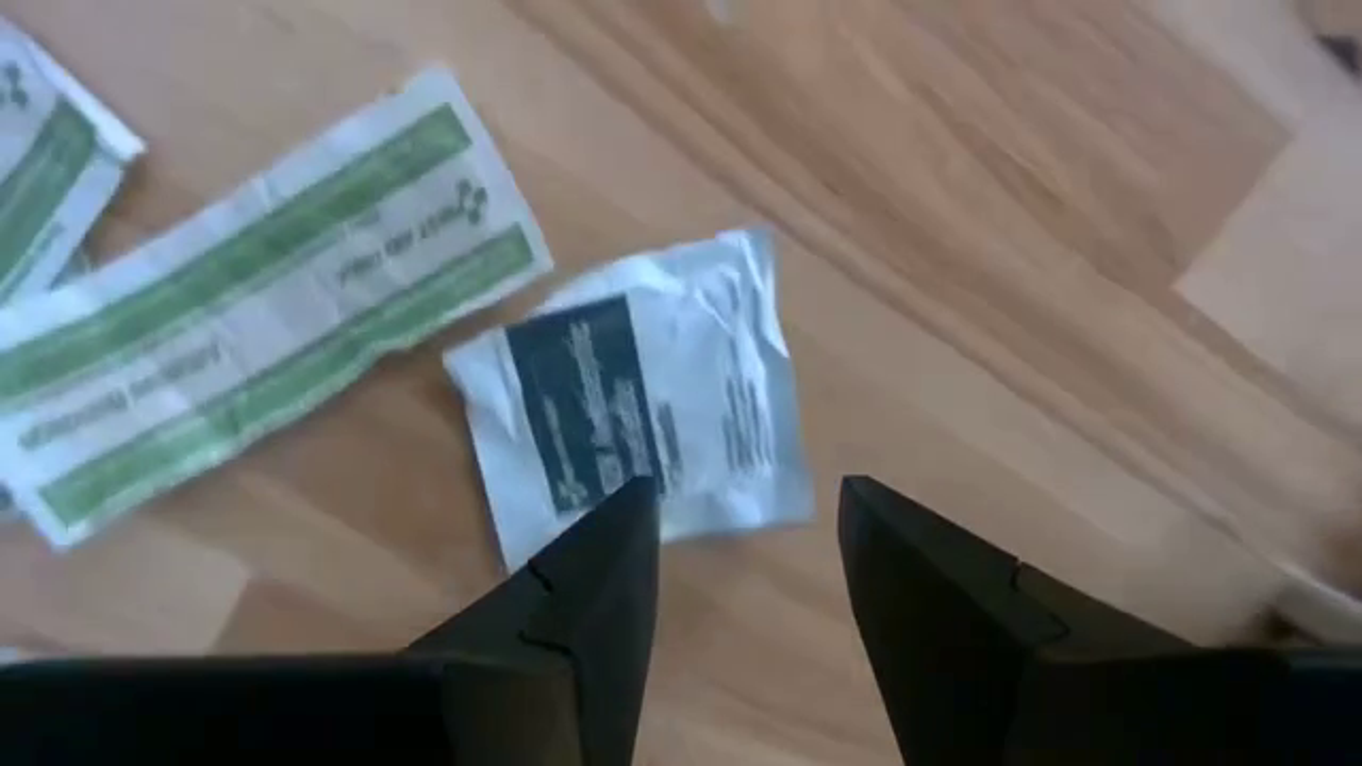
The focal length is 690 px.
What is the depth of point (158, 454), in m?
0.114
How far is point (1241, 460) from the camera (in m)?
0.138
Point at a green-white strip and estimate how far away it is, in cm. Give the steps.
Location: (258, 320)
Edges: (194, 217), (305, 414)
Apparent size = √((305 − 194)² + (414 − 217)²) = 226 px
Actual size ≈ 3.5 cm
Distance from the camera = focal length × actual size / apparent size = 690 × 3.5 / 226 = 10.7 cm
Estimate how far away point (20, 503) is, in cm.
11.3
